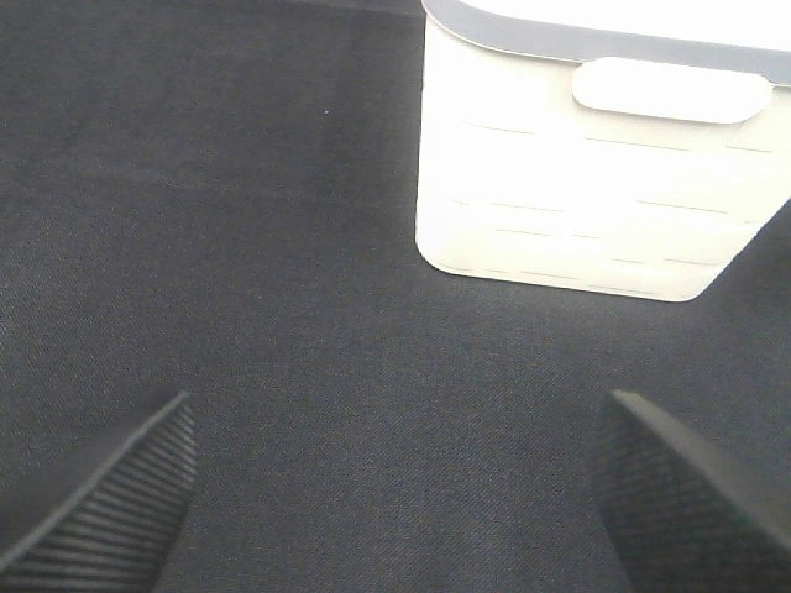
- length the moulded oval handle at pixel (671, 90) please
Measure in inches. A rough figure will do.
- 4 inches
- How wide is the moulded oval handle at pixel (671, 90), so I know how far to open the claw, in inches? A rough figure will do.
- 1 inch
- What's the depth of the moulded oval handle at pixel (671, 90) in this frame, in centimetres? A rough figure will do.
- 29 centimetres
